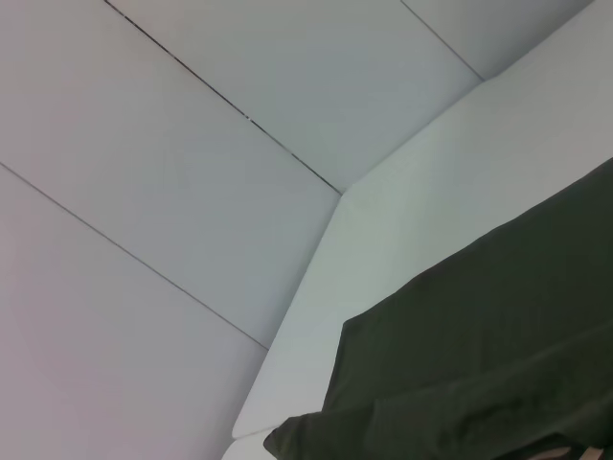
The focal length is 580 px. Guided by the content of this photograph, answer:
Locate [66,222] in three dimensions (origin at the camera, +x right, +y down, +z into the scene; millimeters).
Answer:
(-378, -14, 902)

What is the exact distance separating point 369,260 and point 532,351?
431mm

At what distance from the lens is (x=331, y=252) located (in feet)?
3.468

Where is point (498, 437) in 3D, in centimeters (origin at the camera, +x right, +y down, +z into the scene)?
(13.9, 15.3, 43.7)

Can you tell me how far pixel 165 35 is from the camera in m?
1.058

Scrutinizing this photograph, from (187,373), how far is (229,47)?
0.574 meters

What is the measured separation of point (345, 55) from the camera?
3.333 feet

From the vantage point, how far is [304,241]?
1.148m

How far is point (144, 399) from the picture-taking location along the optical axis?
89.2cm

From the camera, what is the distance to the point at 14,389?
79.4 centimetres

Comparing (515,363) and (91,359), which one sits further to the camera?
(91,359)

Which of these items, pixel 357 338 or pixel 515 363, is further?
pixel 357 338

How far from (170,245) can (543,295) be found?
2.159 feet

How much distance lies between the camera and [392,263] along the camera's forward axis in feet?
2.640

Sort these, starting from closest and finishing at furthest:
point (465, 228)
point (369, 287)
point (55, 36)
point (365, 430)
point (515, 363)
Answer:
1. point (515, 363)
2. point (365, 430)
3. point (465, 228)
4. point (369, 287)
5. point (55, 36)

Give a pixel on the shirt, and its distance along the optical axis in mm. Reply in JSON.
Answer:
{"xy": [498, 364], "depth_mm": 489}

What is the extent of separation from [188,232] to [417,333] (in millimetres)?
519

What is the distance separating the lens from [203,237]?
1028mm
